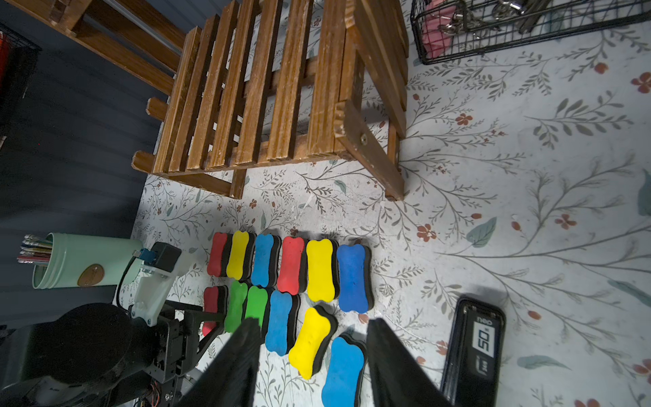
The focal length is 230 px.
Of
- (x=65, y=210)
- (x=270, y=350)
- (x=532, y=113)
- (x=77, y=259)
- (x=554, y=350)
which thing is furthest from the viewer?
(x=65, y=210)

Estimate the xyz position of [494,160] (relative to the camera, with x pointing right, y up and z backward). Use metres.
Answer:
(0.186, 0.038, -0.237)

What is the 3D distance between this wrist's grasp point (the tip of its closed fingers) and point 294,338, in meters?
0.24

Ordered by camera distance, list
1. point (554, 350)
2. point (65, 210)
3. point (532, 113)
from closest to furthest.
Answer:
point (554, 350)
point (532, 113)
point (65, 210)

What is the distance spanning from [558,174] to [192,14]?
81.6cm

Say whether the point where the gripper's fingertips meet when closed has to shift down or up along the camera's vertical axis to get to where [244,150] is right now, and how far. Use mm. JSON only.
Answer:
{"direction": "up", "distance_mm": 94}

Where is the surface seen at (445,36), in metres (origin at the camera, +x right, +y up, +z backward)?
(0.150, 0.175, -0.262)

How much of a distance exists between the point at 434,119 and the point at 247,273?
33.5 centimetres

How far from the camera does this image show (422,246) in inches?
10.00

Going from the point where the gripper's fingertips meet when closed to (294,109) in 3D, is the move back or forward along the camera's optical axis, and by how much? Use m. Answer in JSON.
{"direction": "forward", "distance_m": 0.097}

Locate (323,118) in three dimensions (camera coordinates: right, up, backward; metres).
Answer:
(0.006, 0.057, -0.172)

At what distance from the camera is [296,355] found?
280mm

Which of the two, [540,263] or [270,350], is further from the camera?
[270,350]

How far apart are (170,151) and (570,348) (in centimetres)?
44.7

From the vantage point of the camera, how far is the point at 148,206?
626mm

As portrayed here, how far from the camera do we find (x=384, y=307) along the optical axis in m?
0.26

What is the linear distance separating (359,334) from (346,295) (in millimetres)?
46

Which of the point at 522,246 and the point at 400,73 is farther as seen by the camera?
the point at 400,73

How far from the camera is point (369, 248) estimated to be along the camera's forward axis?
0.932 feet

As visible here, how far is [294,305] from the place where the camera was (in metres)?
0.31

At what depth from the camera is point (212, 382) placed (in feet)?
0.20

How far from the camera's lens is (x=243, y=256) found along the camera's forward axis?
0.37 m

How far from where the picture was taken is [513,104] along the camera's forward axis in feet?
0.78

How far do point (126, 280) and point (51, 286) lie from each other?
0.13 metres

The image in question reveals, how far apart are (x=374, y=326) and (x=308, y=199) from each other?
0.886 ft

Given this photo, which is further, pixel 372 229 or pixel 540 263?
pixel 372 229

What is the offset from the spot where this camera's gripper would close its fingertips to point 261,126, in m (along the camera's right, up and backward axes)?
(-0.051, 0.115, -0.121)
